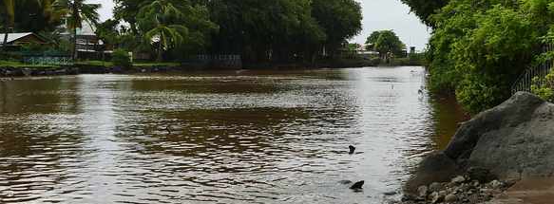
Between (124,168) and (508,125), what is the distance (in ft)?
18.3

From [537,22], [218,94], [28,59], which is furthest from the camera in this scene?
[28,59]

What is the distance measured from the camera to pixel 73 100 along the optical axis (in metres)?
28.1

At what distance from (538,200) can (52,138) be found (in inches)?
429

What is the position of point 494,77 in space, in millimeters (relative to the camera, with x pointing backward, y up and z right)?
(-16122, 515, 4510)

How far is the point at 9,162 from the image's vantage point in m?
12.3

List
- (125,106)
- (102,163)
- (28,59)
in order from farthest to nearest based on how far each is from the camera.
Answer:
(28,59) → (125,106) → (102,163)

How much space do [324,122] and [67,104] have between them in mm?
10216

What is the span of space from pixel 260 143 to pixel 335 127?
11.3 feet

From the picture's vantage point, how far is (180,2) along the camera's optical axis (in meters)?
73.6

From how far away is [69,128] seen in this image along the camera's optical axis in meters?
17.7

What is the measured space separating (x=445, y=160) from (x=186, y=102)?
17.6m

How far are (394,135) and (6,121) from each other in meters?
9.40

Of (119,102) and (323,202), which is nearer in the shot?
(323,202)

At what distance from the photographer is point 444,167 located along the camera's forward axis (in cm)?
959

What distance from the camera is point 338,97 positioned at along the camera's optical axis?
30.4 meters

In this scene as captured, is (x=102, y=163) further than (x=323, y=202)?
Yes

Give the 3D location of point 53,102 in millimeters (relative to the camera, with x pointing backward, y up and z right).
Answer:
(-26554, -40, -7346)

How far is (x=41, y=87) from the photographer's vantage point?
38.1 metres

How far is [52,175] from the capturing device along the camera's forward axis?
36.5ft

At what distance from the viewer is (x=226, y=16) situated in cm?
7723

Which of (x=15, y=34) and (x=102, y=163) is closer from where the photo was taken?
(x=102, y=163)

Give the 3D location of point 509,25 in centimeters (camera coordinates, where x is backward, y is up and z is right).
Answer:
(-1536, 152, 460)
